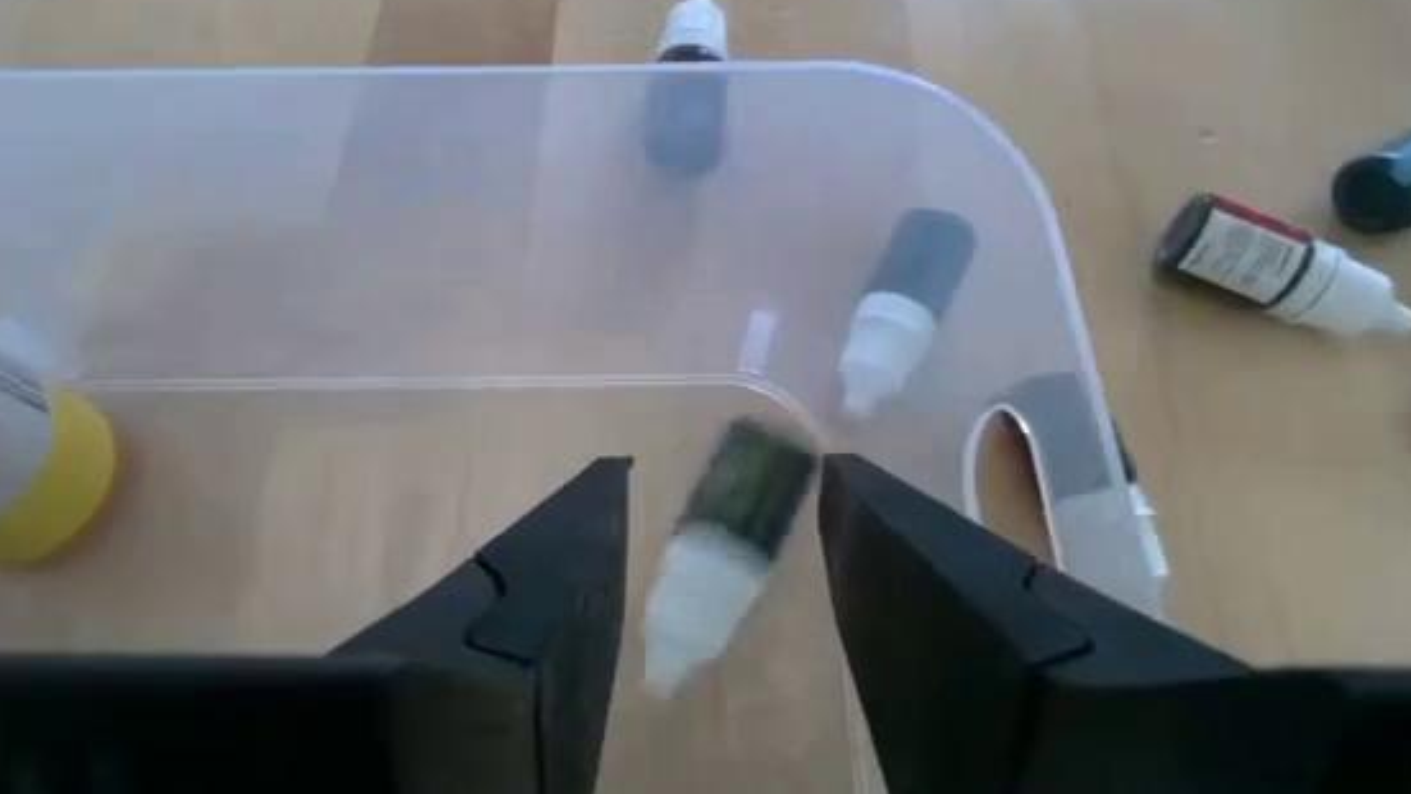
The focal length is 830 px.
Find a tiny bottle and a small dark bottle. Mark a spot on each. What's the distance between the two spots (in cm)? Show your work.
Tiny bottle: pixel (1227, 247), depth: about 17.1 cm
Small dark bottle: pixel (1394, 183), depth: about 17.9 cm
Gap in the image plane: about 4.5 cm
Depth gap = 17.9 - 17.1 = 0.8 cm
Total distance = sqrt(gap in the image plane^2 + depth gap^2) = sqrt(4.5^2 + 0.8^2) = 4.6 cm
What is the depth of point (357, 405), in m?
0.17
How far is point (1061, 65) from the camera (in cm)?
21.1
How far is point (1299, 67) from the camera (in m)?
0.21
